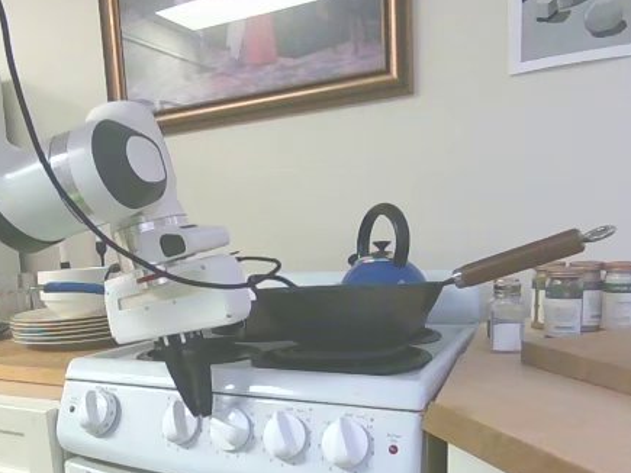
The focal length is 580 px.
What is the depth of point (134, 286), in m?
0.658
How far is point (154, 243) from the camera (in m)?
0.597
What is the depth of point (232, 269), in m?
0.595
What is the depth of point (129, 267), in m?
0.617
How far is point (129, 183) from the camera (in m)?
0.520
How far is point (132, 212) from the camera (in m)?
0.544
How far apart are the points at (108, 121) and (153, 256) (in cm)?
14.0
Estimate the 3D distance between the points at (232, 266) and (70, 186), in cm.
17.7
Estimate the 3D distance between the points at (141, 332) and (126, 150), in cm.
22.7
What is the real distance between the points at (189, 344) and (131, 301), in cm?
9.3
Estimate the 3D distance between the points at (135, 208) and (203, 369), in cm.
20.5
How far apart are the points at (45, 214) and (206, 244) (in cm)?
15.6
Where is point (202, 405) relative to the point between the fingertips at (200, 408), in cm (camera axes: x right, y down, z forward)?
0.3, -0.5, -1.2
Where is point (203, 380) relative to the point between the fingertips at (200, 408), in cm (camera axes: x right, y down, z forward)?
0.4, -3.3, -1.2
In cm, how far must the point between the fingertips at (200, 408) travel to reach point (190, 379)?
4.1
